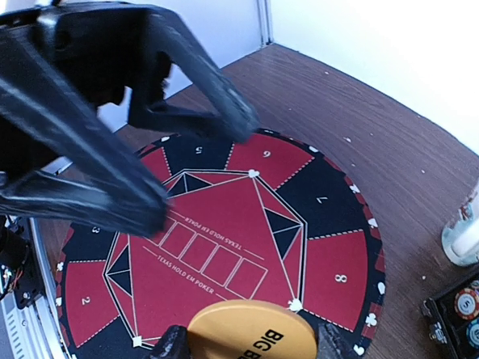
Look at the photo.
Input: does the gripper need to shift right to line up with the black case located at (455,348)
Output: yes
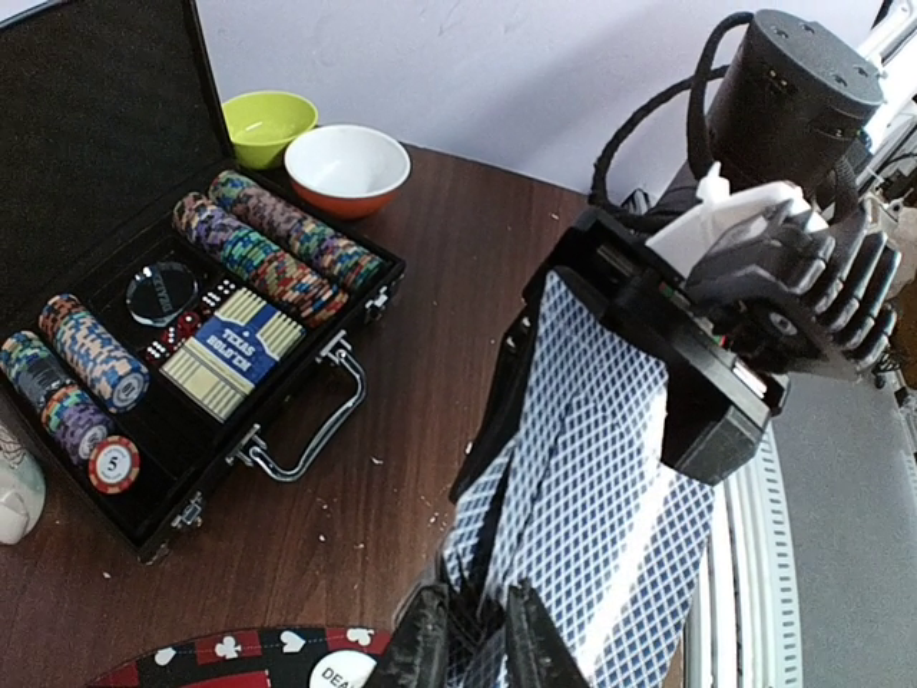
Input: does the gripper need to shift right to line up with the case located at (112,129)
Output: no
